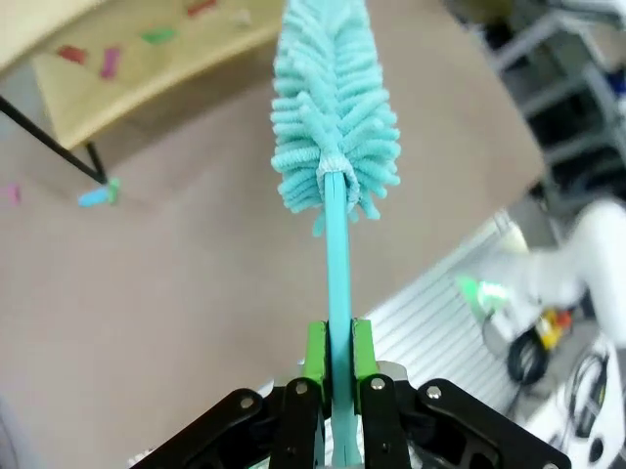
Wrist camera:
Q: How much farther away does the surface at (527,229) sit than the surface at (129,379) (centimetres)? Round it. Just the number.
A: 124
Q: What's the camera's distance to the surface at (175,412) (centimetres)? Round it. Just the number.
A: 48
Q: Determine whether the surface at (159,109) is located at a distance greater than 100 cm from the camera.
A: no
Q: Please tell me the depth of the surface at (167,134) as seen from the camera. In centimetres, please. Round it. Just the number.
A: 51
